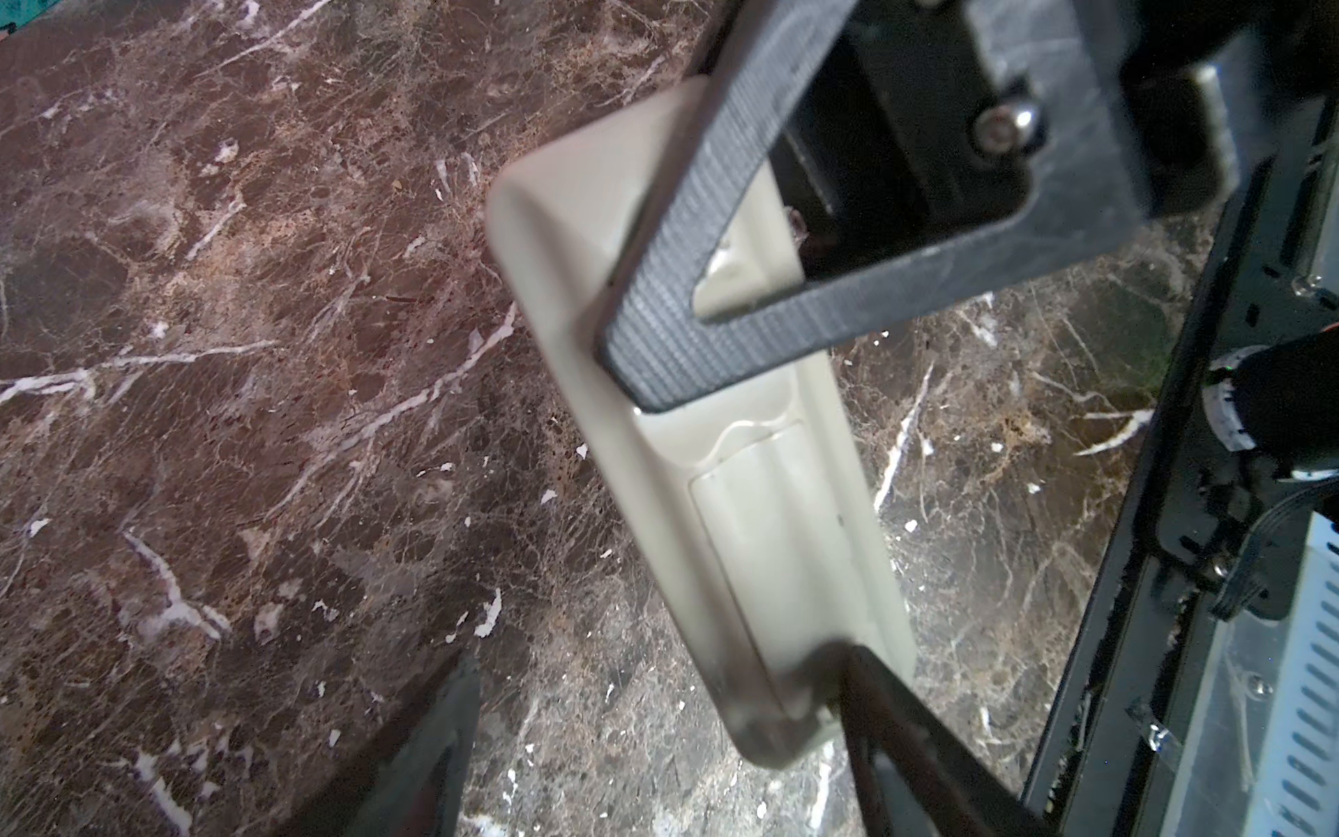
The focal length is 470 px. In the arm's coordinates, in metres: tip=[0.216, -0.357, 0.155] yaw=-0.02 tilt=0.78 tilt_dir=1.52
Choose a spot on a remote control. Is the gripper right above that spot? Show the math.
Remote control: at (731, 464)
Where the gripper would land: (641, 614)
Offset right in the image ≈ 0.014 m
Offset up in the image ≈ 0.035 m
Image right, in the arm's axes = (cos(yaw), sin(yaw)) = (cos(-0.02), sin(-0.02)) = (1.000, -0.020)
Image up, in the arm's axes = (-sin(yaw), cos(yaw)) = (0.020, 1.000)
Move = offset right · image right + offset up · image up = 0.014 · (1.000, -0.020) + 0.035 · (0.020, 1.000) = (0.015, 0.035) m
Target = tip + move = (0.216, -0.357) + (0.015, 0.035) = (0.231, -0.322) m
Length of the move = √(0.015² + 0.035²) = 0.038 m
Lined up (within 0.02 m)? 0.038 ≥ 0.02, so no
